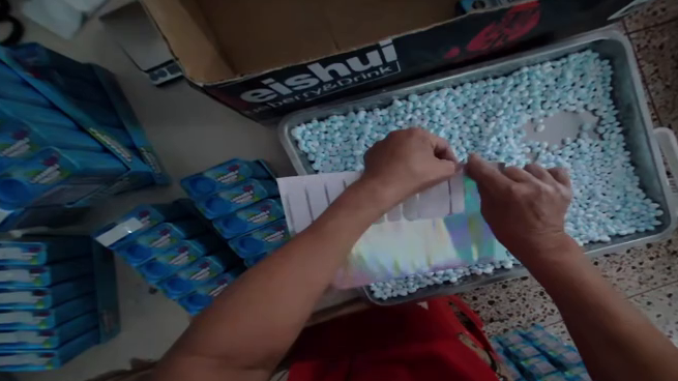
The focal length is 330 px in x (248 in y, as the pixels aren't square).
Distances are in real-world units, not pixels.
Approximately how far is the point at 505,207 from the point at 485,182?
4.1 centimetres

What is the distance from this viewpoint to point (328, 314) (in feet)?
1.61

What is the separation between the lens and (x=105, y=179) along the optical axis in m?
0.38

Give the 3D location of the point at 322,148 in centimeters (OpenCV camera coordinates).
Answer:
(-2.0, -7.6, 48.8)

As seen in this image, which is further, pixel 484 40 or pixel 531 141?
pixel 531 141

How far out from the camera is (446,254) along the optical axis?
0.45 metres

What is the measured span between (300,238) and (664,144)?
117.9 cm

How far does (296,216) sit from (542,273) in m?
0.26

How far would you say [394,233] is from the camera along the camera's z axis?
0.47m

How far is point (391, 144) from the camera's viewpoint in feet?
1.05

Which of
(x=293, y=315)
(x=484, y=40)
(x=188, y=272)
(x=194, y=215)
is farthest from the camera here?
(x=194, y=215)

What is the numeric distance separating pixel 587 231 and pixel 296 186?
17.37 inches

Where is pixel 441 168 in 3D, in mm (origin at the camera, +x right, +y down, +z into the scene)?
(94, -27, 294)

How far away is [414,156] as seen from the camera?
295 millimetres

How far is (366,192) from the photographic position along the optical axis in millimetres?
288

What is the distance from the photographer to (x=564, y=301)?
0.28 metres

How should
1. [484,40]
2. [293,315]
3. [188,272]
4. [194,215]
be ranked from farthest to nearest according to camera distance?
1. [194,215]
2. [188,272]
3. [484,40]
4. [293,315]

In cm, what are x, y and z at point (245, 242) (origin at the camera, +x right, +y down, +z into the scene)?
(-11.4, 8.7, 42.7)

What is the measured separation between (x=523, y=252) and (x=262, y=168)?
0.35m

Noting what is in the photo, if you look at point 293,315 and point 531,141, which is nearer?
point 293,315

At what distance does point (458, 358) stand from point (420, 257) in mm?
224

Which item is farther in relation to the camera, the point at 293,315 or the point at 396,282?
the point at 396,282

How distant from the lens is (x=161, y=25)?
1.134ft
